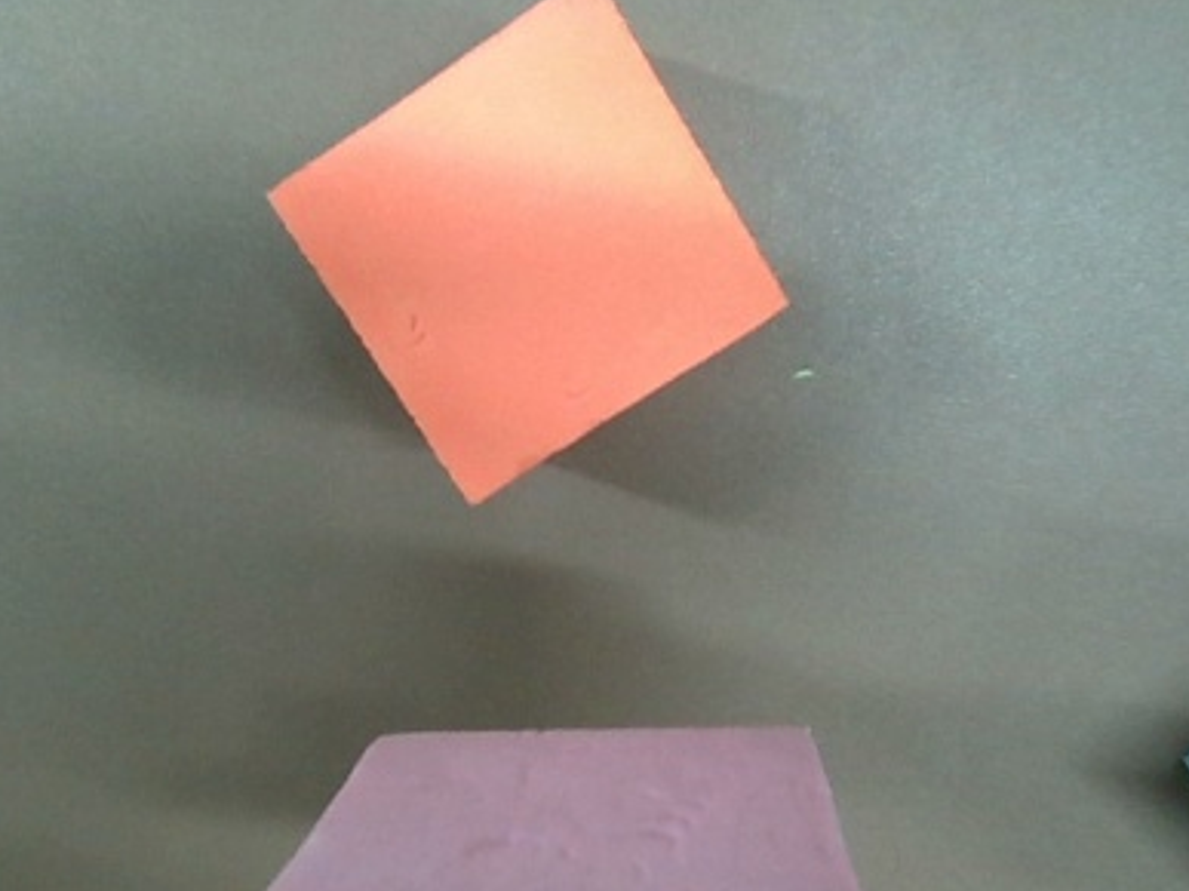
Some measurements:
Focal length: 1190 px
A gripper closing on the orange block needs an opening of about 0.060 meters.
